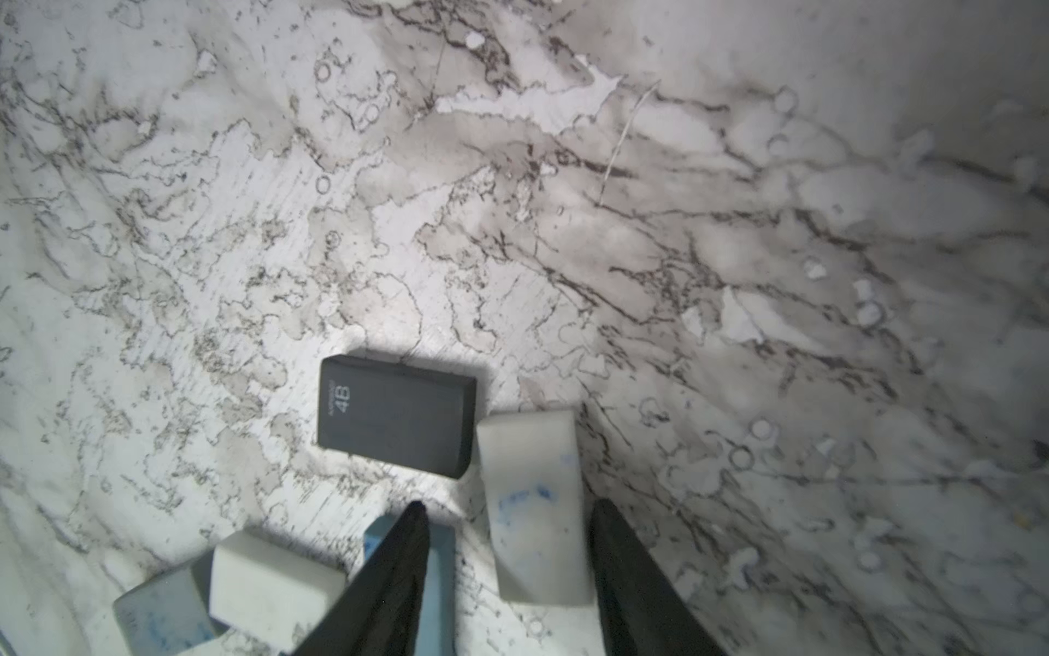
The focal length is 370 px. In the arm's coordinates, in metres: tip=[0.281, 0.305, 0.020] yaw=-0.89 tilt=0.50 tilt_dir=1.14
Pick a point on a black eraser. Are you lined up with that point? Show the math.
Black eraser: pixel (395, 413)
Where the gripper would land: (513, 527)
Error right in the image ≈ -0.035 m
Error up in the image ≈ 0.026 m
Image right, in the arm's axes = (cos(yaw), sin(yaw)) = (cos(-0.89), sin(-0.89)) = (0.629, -0.777)
Image up, in the arm's axes = (-sin(yaw), cos(yaw)) = (0.777, 0.629)
Move = error right × image right + error up × image up = -0.035 × (0.629, -0.777) + 0.026 × (0.777, 0.629) = (-0.002, 0.044) m
Goal = tip + move = (0.281, 0.305) + (-0.002, 0.044) = (0.279, 0.349) m
Distance to move = √((-0.002)² + 0.044²) = 0.044 m
Lined up (within 0.02 m)? 0.044 ≥ 0.02, so no
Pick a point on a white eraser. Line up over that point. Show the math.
White eraser: pixel (530, 452)
Where the gripper would land: (513, 527)
Error right in the image ≈ 0.004 m
Error up in the image ≈ 0.020 m
Image right, in the arm's axes = (cos(yaw), sin(yaw)) = (cos(-0.89), sin(-0.89)) = (0.629, -0.777)
Image up, in the arm's axes = (-sin(yaw), cos(yaw)) = (0.777, 0.629)
Move = error right × image right + error up × image up = 0.004 × (0.629, -0.777) + 0.020 × (0.777, 0.629) = (0.018, 0.009) m
Goal = tip + move = (0.281, 0.305) + (0.018, 0.009) = (0.299, 0.314) m
Distance to move = √(0.018² + 0.009²) = 0.02012 m
Lined up already (within 0.02 m)? 0.02012 ≥ 0.02, so no
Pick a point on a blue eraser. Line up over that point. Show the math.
Blue eraser: pixel (435, 586)
Where the gripper would land: (513, 527)
Error right in the image ≈ -0.024 m
Error up in the image ≈ -0.020 m
Image right, in the arm's axes = (cos(yaw), sin(yaw)) = (cos(-0.89), sin(-0.89)) = (0.629, -0.777)
Image up, in the arm's axes = (-sin(yaw), cos(yaw)) = (0.777, 0.629)
Move = error right × image right + error up × image up = -0.024 × (0.629, -0.777) + (-0.020) × (0.777, 0.629) = (-0.031, 0.006) m
Goal = tip + move = (0.281, 0.305) + (-0.031, 0.006) = (0.250, 0.311) m
Distance to move = √((-0.031)² + 0.006²) = 0.032 m
Lined up already (within 0.02 m)? 0.032 ≥ 0.02, so no
